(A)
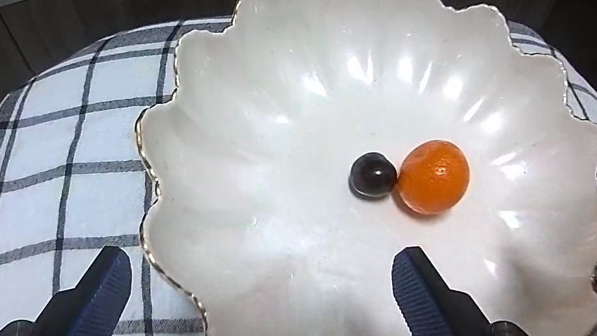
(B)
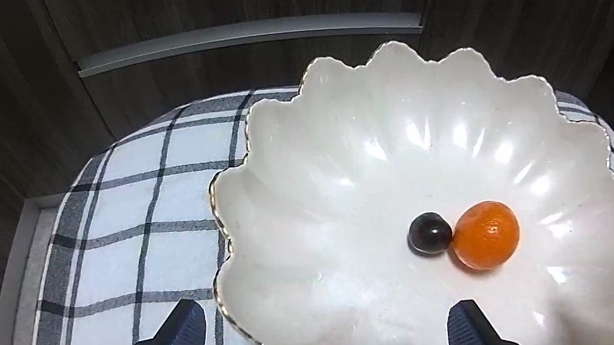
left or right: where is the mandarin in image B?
right
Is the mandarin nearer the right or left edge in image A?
right
